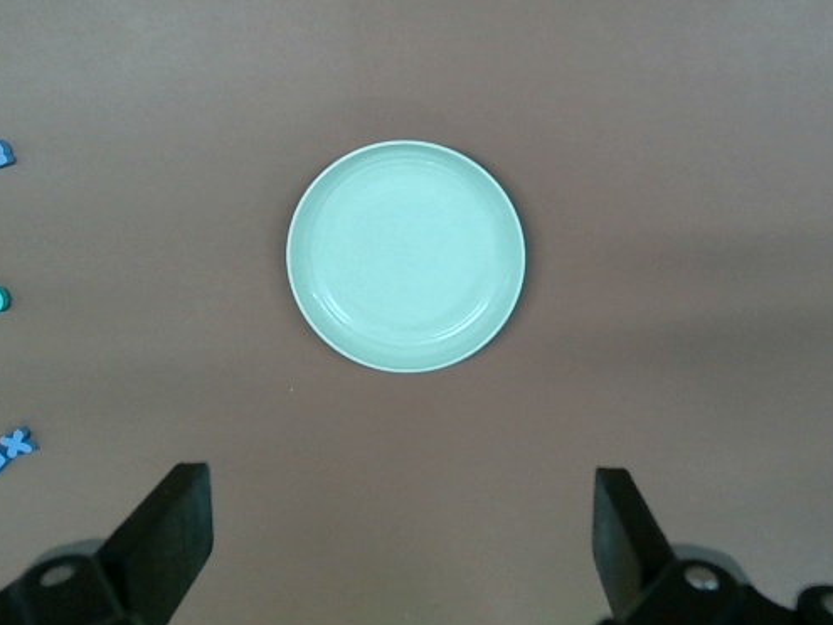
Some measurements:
The horizontal offset in the image from the tool tip to the green plate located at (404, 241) is 2.6 centimetres to the left.
In this camera frame, the fingers aim at the green plate once they move up.
Only counting the approach direction, the green plate is forward of the fingertip plane by 40.2 centimetres.
